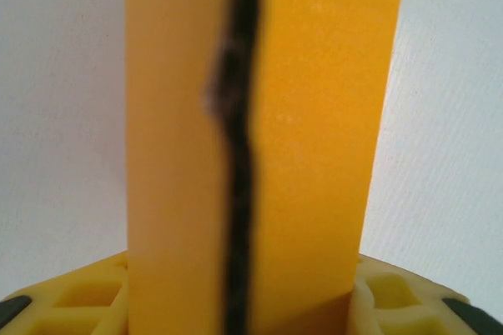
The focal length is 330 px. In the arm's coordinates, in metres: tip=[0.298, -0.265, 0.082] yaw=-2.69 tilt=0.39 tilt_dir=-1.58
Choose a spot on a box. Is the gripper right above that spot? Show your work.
Box: at (319, 108)
Going straight down, the gripper lands at: (239, 262)
Gap right in the image ≈ 0.007 m
Gap up in the image ≈ 0.043 m
Image right, in the arm's axes = (cos(yaw), sin(yaw)) = (cos(-2.69), sin(-2.69)) = (-0.900, -0.436)
Image up, in the arm's axes = (-sin(yaw), cos(yaw)) = (0.436, -0.900)
Move = gap right * image right + gap up * image up = 0.007 * (-0.900, -0.436) + 0.043 * (0.436, -0.900) = (0.012, -0.042) m
Target = tip + move = (0.298, -0.265) + (0.012, -0.042) = (0.310, -0.307) m
Length of the move = sqrt(0.012^2 + (-0.042)^2) = 0.044 m
Lined up (within 0.02 m)? 0.044 >= 0.02, so no
